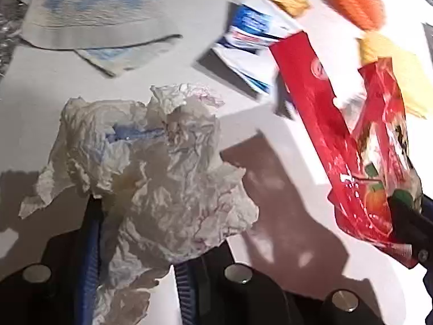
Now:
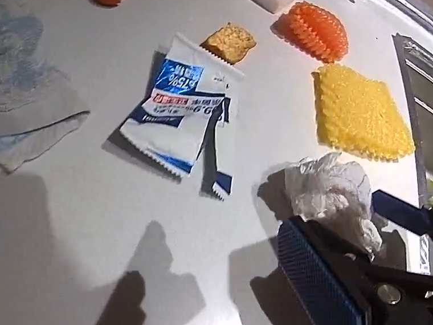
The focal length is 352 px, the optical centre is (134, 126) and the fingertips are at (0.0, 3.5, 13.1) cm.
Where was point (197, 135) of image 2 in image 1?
[272, 64]
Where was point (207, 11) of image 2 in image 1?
out of view
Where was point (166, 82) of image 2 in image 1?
[243, 23]
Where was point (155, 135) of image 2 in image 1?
[240, 59]
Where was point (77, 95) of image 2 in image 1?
[172, 21]
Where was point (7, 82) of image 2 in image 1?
out of view
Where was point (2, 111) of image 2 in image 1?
[109, 24]
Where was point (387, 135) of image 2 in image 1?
[418, 94]
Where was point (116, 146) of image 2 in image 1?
[203, 66]
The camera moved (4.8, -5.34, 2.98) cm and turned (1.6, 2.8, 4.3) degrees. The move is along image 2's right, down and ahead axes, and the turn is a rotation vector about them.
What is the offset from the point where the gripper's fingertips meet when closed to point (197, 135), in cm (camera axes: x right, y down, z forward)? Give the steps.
Match in image 1: (272, 64)
Lens distortion: too large to triangulate
Estimated depth ~ 22.5 cm
Right of the camera = (x - centre x) * depth / focal length = (197 - 134) * 22.5 / 352 = 4.0 cm
Down from the camera = (y - centre y) * depth / focal length = (135 - 126) * 22.5 / 352 = 0.6 cm
Offset = (right, down, depth) - fingertips = (4.0, 0.6, 22.5) - (0.0, 3.5, 13.1) = (4.0, -2.9, 9.4) cm
Would the fingertips close on that exact spot? no
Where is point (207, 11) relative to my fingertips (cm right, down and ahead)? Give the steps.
Match in image 1: out of view, so can't triangulate
Estimated depth ~ 33.3 cm
Right of the camera ~ 7.2 cm
Down from the camera ~ -11.4 cm
Offset = (right, down, depth) - fingertips = (7.2, -11.4, 33.3) - (0.0, 3.5, 13.1) = (7.2, -14.9, 20.2) cm
Would the fingertips close on that exact spot? no
